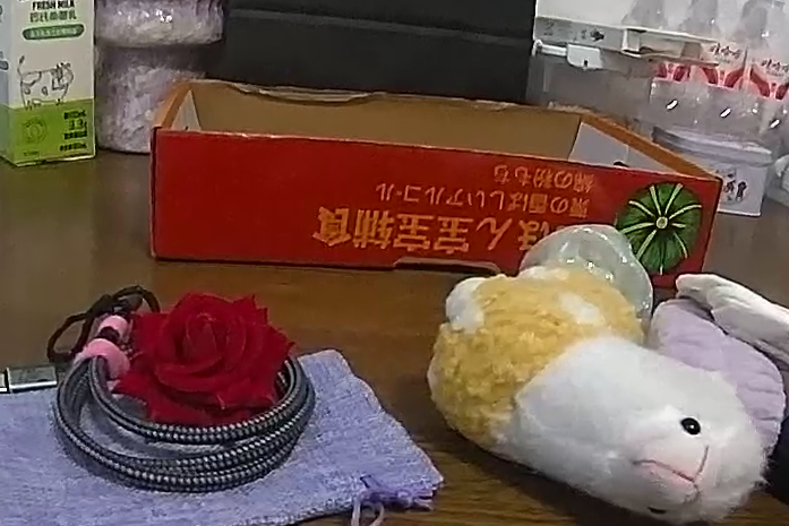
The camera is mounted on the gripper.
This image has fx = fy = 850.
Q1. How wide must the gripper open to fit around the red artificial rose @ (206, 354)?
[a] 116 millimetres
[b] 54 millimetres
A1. [b]

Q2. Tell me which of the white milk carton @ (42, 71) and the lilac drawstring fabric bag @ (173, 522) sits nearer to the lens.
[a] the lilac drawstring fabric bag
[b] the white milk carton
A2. [a]

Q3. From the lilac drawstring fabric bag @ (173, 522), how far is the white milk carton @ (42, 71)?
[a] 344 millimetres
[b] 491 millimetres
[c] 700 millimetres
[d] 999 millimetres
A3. [b]

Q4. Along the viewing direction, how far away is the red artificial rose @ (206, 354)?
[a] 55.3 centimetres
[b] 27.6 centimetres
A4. [b]

